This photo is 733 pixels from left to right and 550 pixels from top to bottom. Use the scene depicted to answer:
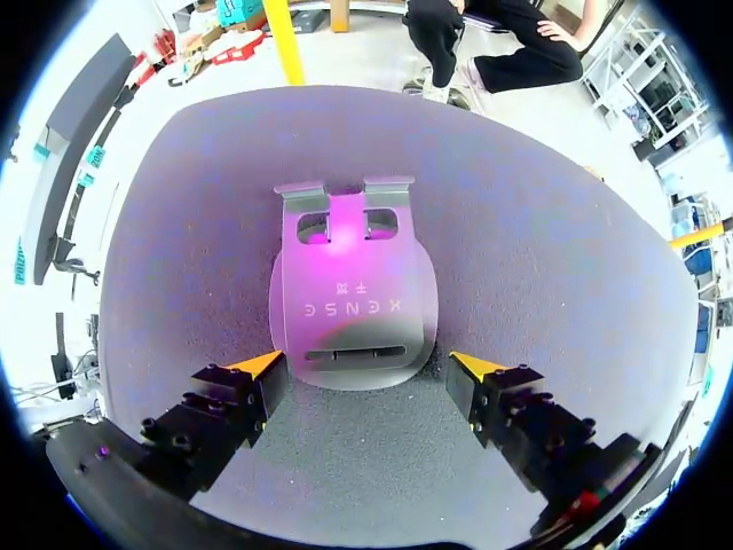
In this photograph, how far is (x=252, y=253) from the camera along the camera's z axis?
119mm

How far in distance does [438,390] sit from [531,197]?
5.27 inches

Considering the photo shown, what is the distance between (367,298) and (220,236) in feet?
0.303

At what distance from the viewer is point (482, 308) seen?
0.388 feet

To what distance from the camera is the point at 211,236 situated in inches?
4.71

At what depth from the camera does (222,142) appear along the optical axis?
12.9cm

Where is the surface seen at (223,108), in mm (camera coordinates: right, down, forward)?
(-114, -127, 134)

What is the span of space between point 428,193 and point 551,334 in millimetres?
117

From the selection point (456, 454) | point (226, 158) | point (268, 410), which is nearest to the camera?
point (268, 410)

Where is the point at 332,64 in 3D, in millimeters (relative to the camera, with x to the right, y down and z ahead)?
(-211, -1208, 1040)

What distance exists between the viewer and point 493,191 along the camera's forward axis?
128mm

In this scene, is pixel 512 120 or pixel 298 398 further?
pixel 512 120

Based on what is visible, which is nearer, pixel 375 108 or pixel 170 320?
pixel 170 320

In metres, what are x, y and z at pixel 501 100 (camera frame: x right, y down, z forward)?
(0.829, -1.055, 1.067)

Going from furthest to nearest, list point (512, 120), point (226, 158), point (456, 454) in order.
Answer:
point (512, 120) > point (226, 158) > point (456, 454)

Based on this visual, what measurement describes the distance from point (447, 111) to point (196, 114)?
20.2cm

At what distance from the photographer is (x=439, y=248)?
0.401 feet

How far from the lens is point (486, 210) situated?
12.6cm

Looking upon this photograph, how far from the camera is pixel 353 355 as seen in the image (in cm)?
10.2

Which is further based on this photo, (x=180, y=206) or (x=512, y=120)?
(x=512, y=120)

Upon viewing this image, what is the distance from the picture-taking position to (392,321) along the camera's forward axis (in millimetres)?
97

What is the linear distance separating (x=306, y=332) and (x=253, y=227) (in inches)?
2.62

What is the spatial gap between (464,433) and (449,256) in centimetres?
10.3
